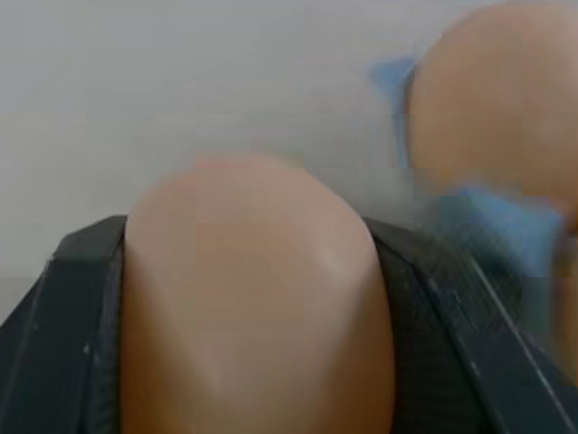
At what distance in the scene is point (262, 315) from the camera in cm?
7.6

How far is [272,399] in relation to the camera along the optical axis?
7.5 centimetres

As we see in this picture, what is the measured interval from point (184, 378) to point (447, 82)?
0.254 ft

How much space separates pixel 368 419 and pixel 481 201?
4.6cm

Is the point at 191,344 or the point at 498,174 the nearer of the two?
the point at 191,344

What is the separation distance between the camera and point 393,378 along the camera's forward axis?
8.2 centimetres

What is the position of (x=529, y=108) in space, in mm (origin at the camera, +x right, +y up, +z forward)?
(38, 18, 113)

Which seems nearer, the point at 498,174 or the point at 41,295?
the point at 41,295

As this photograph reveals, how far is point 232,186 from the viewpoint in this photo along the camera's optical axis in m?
0.087

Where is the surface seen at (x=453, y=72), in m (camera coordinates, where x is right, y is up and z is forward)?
(0.029, 0.026, 0.125)

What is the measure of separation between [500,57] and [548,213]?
0.095ft

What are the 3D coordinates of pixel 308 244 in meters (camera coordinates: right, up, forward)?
(0.002, -0.003, 0.081)

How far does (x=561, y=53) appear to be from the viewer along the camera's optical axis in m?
0.116

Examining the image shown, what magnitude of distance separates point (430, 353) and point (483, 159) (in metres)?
0.054

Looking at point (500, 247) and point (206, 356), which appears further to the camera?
point (500, 247)

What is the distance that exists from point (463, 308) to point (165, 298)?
0.107 ft

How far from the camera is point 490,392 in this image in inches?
2.52

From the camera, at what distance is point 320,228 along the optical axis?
8.4cm

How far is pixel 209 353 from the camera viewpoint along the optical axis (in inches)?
2.95

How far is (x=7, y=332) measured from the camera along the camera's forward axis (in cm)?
6.5
